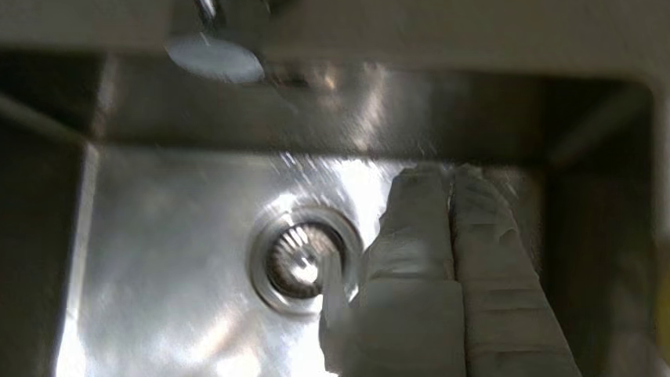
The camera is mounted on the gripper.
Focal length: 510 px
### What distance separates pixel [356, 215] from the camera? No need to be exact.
about 51 cm

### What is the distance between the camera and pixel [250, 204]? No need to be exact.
about 53 cm

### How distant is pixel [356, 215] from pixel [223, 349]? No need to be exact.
about 19 cm

